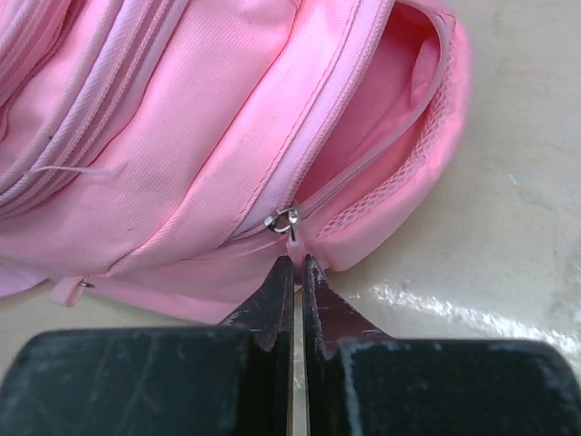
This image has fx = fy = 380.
Q: Can you see whether the point at (446, 74) or the point at (292, 90) is farther from the camera?
A: point at (446, 74)
Q: Can you see whether the point at (420, 198) or the point at (575, 28) is farther from the camera?
A: point at (575, 28)
Q: Can you see whether the point at (248, 206) or the point at (430, 283) is farther from the camera?
A: point at (430, 283)
Q: Check: the point at (243, 216) nearer than 5.5 cm to camera? (yes/no)
A: No.
Q: dist the point at (243, 216) to the point at (430, 283) (centimeters)? Leave out the unit.
A: 13
Q: Find the distance between the point at (446, 74) and the point at (420, 198). Use centimeters. Leave out the unit.
A: 6
Q: How far is the point at (575, 28) located from the point at (292, 90) (centimeters)? Leave out the unit.
A: 23
